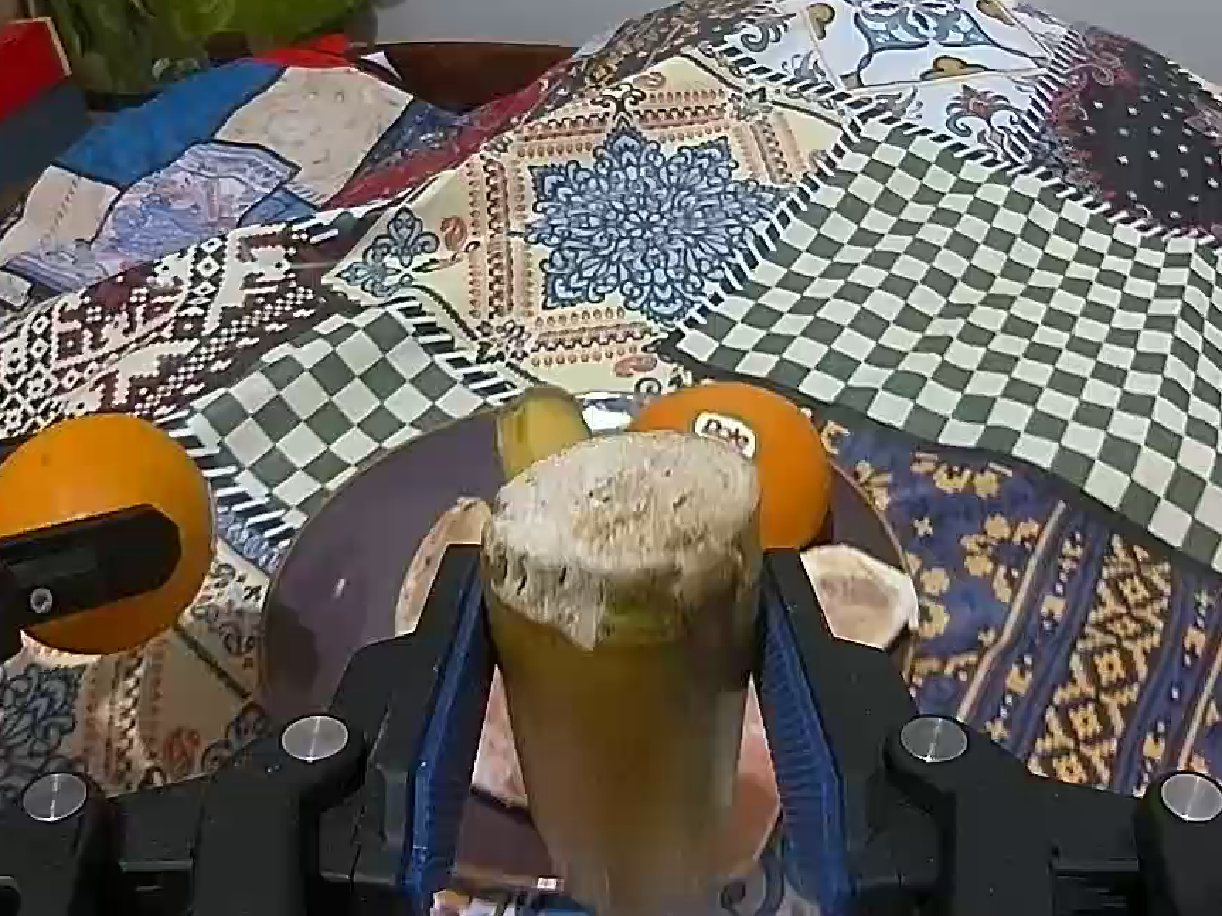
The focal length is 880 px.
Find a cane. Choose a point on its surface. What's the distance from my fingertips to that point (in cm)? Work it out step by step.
Where the fingertips would meet: pixel (620, 604), depth ≈ 12.9 cm
Cane: pixel (626, 643), depth ≈ 9.5 cm
Forward = object depth − fingertip depth = 9.5 − 12.9 = -3.4 cm
Right of the fingertips ≈ 0.0 cm
Down from the fingertips ≈ -0.5 cm
Total distance = √(forward² + right² + down²) = √((-3.4)² + 0.0² + (-0.5)²) = 3.4 cm
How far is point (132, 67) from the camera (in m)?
1.428
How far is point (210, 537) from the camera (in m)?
0.186
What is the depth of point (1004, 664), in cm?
22.3
